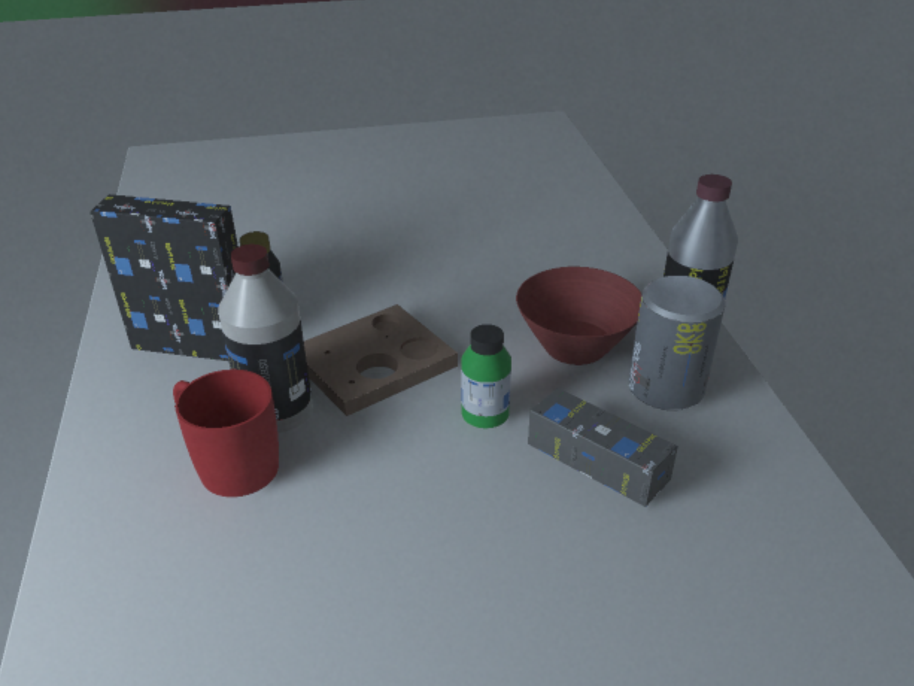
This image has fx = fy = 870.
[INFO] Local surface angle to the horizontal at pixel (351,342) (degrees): 0°
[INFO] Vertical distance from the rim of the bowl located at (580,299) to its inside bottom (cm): 5.1 cm
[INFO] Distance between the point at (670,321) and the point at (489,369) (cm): 16.4 cm
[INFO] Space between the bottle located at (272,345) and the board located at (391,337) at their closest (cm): 1.4 cm
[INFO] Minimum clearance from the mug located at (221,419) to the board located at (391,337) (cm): 7.7 cm
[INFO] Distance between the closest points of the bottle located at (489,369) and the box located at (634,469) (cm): 3.5 cm
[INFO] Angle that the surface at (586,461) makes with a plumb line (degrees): 0°
